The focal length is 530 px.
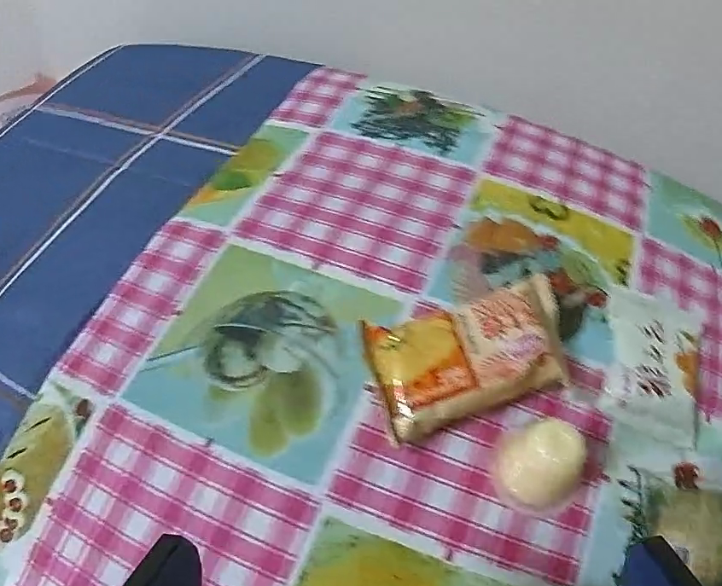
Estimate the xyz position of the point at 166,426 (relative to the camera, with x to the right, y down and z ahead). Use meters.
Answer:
(-0.097, 0.062, 0.240)

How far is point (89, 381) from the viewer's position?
0.26m

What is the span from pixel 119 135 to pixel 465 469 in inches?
14.83

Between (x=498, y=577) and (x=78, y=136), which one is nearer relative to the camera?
(x=498, y=577)

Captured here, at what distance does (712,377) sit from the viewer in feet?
0.86

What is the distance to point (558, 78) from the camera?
38.2 centimetres

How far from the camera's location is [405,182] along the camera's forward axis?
352mm

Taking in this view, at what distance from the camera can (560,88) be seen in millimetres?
387

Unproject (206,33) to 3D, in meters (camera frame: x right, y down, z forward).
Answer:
(-0.166, -0.282, 0.496)

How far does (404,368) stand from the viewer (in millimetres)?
237

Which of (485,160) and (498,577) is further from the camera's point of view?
(485,160)

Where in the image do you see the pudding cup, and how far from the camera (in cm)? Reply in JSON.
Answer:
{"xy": [542, 462], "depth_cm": 20.2}

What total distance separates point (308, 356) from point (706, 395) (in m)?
0.23

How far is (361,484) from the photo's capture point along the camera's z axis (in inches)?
8.90

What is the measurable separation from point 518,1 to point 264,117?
0.22 meters

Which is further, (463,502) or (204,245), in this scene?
(204,245)

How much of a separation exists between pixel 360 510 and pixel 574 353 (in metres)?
0.15

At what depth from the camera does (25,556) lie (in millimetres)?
193
